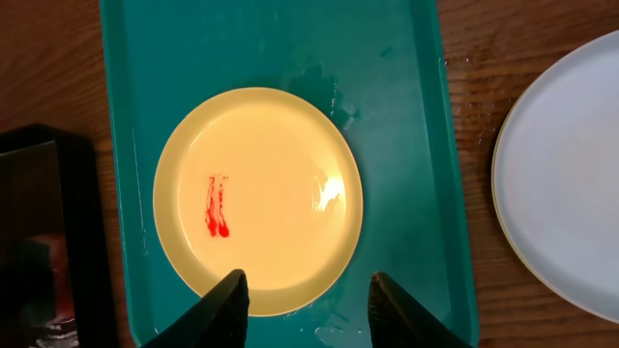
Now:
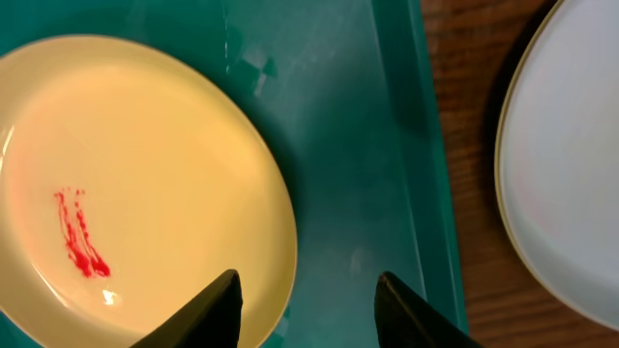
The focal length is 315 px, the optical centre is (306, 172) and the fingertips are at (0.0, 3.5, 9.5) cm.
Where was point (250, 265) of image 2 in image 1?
[322, 244]
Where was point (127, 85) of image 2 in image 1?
[271, 116]
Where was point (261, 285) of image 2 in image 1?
[326, 260]
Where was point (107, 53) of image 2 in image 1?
[267, 98]
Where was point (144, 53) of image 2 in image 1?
[291, 98]
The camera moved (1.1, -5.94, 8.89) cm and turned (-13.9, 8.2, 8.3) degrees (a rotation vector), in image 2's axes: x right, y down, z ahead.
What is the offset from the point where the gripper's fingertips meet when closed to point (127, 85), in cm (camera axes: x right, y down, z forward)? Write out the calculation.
Same point in image 1: (271, 116)
Lens distortion: small
Without the rotation = (271, 116) rotated by (13.9, -8.2, -8.3) degrees = (205, 39)
Shift in x = 205 - 127 = 78 px
Pixels from centre = 205 - 306 = -101 px
Depth = (focal length * move right - pixels from centre * move ahead) / shift = (315 * 1.1 - (-101) * 8.89) / 78 = (346.5 - (-897.89)) / 78 = 1244.39 / 78 = 16.0 cm
Right of the camera: about -9.3 cm
Down from the camera: about -4.5 cm
From the fingertips = (right, down, depth) - fingertips = (-9.3, -4.5, 16.0) - (0.0, 3.5, 9.5) = (-9.3, -8.0, 6.5) cm
If I closed now, would that point be between the fingertips? no
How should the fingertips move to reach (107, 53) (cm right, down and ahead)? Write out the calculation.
Same point in image 1: (267, 98)
Lens distortion: small
Without the rotation = (267, 98) rotated by (13.9, -8.2, -8.3) degrees = (196, 18)
Shift in x = 196 - 107 = 89 px
Pixels from centre = 196 - 306 = -110 px
Depth = (focal length * move right - pixels from centre * move ahead) / shift = (315 * 1.1 - (-110) * 8.89) / 89 = (346.5 - (-977.9)) / 89 = 1324.4 / 89 = 14.9 cm
Right of the camera: about -9.6 cm
Down from the camera: about -5.7 cm
From the fingertips = (right, down, depth) - fingertips = (-9.6, -5.7, 14.9) - (0.0, 3.5, 9.5) = (-9.6, -9.2, 5.4) cm
If I closed now, would that point be between the fingertips? no
